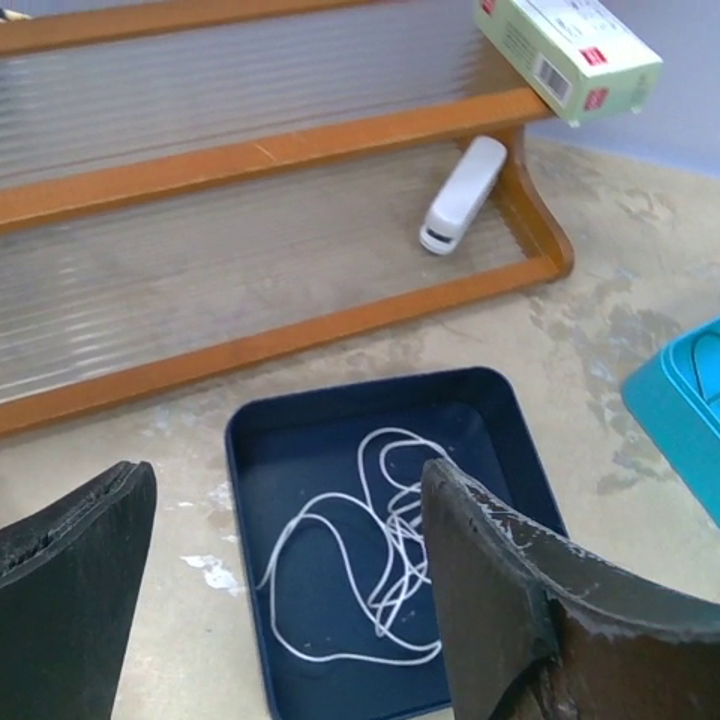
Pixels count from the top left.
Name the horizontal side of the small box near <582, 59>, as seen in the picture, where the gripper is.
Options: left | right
left
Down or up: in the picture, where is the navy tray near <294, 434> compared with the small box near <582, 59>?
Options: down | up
down
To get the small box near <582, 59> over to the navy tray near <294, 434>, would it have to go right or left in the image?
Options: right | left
left
